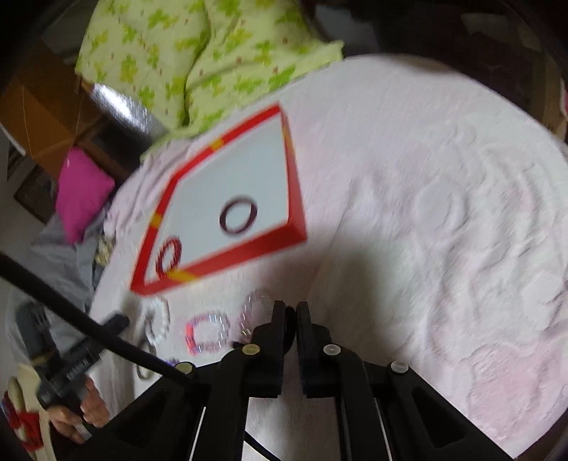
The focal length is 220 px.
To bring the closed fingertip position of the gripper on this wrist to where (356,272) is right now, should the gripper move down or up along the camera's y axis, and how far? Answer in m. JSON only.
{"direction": "up", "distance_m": 0.021}

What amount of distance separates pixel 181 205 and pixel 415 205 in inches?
13.54

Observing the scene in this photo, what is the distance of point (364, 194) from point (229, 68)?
74.0 centimetres

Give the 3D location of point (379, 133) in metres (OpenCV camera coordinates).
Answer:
(0.102, -0.130, 0.202)

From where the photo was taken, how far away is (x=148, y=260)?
302 mm

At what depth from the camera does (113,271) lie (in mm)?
472

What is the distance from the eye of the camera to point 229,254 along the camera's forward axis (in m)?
0.188

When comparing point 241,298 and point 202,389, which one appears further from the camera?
point 241,298

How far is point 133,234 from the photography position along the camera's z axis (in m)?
0.504

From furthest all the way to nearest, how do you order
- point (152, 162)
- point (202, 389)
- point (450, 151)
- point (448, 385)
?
1. point (152, 162)
2. point (450, 151)
3. point (448, 385)
4. point (202, 389)

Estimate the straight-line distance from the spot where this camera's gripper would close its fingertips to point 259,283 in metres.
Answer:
0.060

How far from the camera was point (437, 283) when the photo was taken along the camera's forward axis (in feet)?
0.375

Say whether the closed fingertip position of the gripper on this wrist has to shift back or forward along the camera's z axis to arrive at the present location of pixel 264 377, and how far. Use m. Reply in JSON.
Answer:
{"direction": "back", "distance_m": 0.063}

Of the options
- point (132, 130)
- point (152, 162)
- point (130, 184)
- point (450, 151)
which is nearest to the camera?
point (450, 151)

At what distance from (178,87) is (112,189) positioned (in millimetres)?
516

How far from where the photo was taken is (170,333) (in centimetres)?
21.6

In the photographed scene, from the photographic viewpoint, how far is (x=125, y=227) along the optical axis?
608mm

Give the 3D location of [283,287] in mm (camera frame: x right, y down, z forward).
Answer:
(-4, 30, 170)

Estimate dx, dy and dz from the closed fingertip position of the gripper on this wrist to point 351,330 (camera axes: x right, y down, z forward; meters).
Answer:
(0.040, 0.015, 0.000)

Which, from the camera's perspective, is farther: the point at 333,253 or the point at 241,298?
the point at 241,298

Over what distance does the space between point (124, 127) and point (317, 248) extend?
3.997 feet

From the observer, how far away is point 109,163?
71.5cm

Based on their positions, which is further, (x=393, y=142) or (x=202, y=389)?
(x=393, y=142)

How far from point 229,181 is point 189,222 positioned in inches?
3.20

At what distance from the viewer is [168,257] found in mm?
277

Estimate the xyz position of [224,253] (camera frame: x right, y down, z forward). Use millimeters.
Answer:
(-55, 2, 186)

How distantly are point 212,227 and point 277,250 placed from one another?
0.347ft
